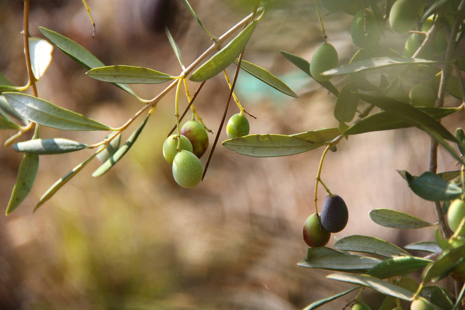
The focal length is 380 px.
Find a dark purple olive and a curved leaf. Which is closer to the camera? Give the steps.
Dark purple olive: at (334, 214), depth ≈ 20.7 cm
Curved leaf: at (393, 121), depth ≈ 17.1 cm
Comparison: 17.1 < 20.7
Closer: curved leaf
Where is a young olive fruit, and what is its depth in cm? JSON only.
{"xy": [187, 169], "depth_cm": 19.8}
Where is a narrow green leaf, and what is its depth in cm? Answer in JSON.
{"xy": [377, 64], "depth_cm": 15.6}
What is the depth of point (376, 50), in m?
0.191
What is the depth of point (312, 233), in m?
0.222
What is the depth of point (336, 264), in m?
0.209
